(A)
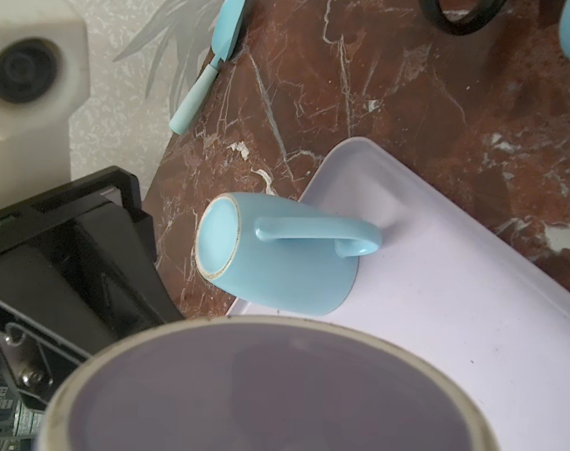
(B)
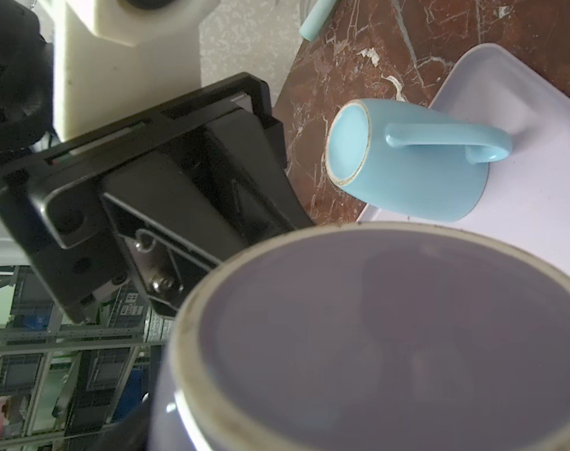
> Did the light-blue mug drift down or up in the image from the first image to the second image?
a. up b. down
a.
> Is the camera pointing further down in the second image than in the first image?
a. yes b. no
a.
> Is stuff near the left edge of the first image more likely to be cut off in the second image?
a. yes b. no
b.
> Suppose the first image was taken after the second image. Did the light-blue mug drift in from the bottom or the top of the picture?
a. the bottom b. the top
b.
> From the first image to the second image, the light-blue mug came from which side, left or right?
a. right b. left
b.
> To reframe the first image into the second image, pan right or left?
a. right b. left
b.
